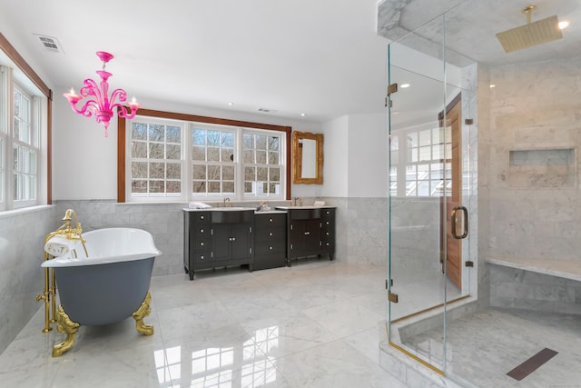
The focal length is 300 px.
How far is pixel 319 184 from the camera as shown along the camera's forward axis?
5734mm

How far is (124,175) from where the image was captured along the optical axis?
4156 millimetres

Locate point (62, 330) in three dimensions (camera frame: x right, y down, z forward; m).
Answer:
(-1.73, 1.03, 2.25)

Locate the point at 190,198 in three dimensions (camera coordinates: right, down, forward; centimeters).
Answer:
(-158, 7, 466)

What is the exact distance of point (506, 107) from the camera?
2891 millimetres

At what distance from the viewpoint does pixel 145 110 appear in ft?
14.0

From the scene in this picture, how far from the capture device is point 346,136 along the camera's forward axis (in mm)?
5242

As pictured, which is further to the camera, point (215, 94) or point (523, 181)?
point (215, 94)

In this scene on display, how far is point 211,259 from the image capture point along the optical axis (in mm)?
4250

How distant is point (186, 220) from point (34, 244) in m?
1.73

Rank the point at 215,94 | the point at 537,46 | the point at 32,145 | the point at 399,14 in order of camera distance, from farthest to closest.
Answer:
the point at 215,94, the point at 32,145, the point at 537,46, the point at 399,14

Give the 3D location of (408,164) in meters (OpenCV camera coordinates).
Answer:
(1.15, -0.29, 2.89)

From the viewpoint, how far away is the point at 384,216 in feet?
16.5

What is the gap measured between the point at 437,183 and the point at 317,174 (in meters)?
2.96

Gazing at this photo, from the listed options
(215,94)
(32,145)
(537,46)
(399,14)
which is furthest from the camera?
(215,94)

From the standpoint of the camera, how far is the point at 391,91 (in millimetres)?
2498

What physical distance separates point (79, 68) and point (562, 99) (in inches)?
190

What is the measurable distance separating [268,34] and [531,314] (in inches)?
136

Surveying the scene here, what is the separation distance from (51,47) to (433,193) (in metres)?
3.88

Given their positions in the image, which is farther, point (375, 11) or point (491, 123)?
point (491, 123)

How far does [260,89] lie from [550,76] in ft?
9.96

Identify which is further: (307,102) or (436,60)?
(307,102)

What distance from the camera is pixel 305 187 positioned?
18.5 feet
